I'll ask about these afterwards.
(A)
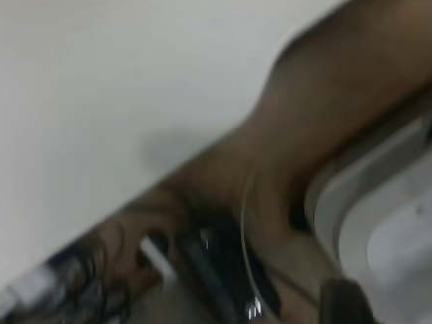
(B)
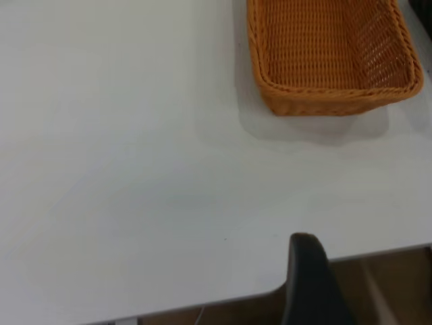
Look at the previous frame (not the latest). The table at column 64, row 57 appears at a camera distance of 375 mm.
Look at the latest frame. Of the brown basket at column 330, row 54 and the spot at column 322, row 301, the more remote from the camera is the brown basket at column 330, row 54.
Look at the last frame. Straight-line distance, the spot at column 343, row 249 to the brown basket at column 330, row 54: 278 mm.
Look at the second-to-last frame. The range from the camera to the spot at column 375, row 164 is 832 mm.
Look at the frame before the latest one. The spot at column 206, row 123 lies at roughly 381 mm from the camera.
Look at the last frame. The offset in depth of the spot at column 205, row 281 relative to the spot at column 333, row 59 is -138 mm.
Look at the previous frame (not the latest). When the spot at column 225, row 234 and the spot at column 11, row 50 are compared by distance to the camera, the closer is the spot at column 11, row 50.
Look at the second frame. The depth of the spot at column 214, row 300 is 443 mm.
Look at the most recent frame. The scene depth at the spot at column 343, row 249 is 479 mm.
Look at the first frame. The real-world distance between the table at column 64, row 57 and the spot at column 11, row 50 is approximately 31 mm.
